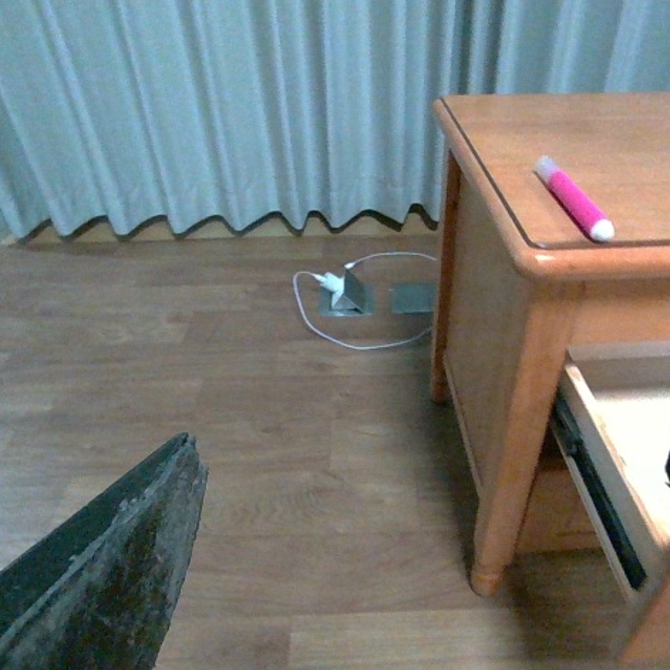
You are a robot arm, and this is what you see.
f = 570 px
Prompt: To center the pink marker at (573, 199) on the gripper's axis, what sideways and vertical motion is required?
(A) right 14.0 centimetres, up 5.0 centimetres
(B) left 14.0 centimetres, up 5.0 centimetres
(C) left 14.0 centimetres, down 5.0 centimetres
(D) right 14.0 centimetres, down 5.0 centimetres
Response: D

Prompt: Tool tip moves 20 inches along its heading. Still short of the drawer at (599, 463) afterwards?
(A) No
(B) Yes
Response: A

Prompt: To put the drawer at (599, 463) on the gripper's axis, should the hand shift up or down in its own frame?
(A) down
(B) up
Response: A

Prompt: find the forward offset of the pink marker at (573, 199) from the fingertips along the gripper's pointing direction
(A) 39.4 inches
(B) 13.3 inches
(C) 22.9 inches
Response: B

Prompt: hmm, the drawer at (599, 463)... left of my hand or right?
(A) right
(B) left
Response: A

